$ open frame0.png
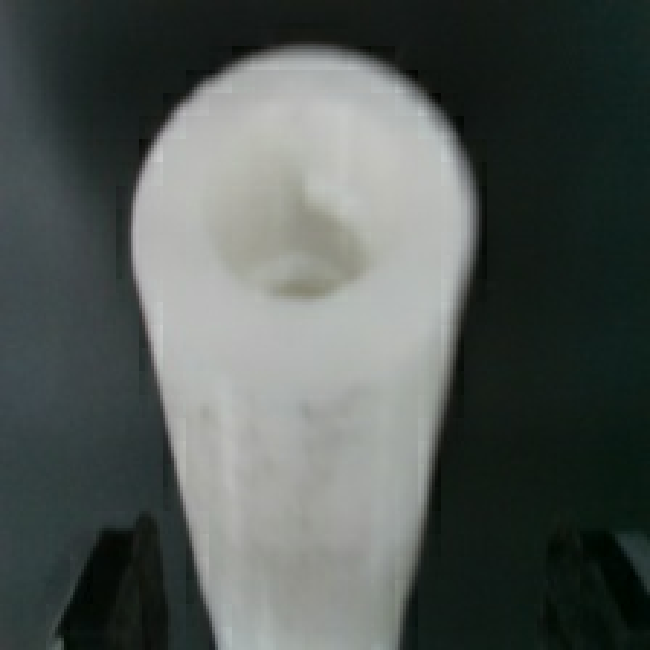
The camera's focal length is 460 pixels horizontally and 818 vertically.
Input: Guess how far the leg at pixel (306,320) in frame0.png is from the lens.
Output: About 53 millimetres from the camera.
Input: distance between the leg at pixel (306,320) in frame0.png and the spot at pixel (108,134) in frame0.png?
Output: 54 millimetres or so.
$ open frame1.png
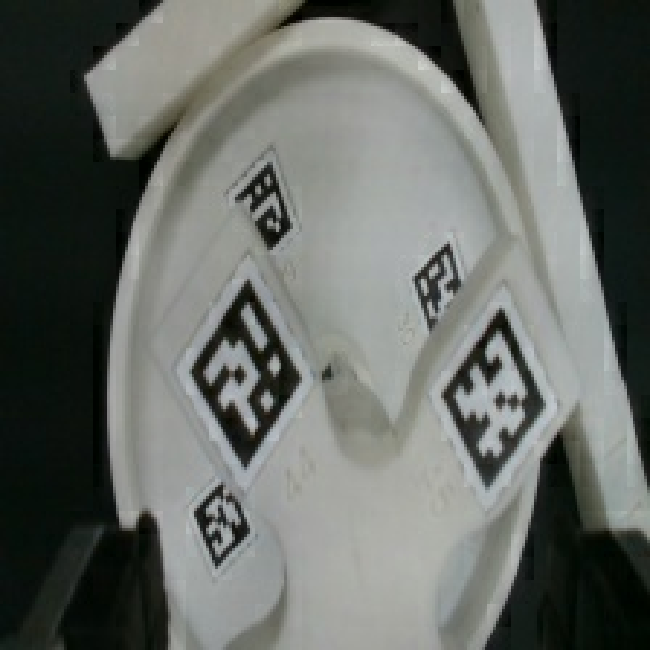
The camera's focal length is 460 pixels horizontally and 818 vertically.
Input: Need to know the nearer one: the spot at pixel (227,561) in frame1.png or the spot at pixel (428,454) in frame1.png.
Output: Looks like the spot at pixel (428,454) in frame1.png.
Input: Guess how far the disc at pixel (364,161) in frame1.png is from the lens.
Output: I'd say 219 millimetres.
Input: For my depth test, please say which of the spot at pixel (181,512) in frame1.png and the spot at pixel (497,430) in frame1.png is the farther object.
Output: The more distant is the spot at pixel (181,512) in frame1.png.
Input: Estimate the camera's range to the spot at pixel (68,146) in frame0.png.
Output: Depth: 86 millimetres.
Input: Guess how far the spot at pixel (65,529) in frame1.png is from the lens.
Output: Roughly 229 millimetres from the viewpoint.
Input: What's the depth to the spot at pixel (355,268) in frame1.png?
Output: 224 millimetres.
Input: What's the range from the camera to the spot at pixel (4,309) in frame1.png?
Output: About 217 millimetres from the camera.
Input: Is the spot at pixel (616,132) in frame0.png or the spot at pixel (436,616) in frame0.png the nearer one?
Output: The spot at pixel (616,132) in frame0.png, it seems.
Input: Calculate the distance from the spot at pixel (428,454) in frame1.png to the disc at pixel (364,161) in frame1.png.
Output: That's roughly 116 millimetres.
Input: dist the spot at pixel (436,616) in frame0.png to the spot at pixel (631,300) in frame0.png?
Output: About 71 millimetres.
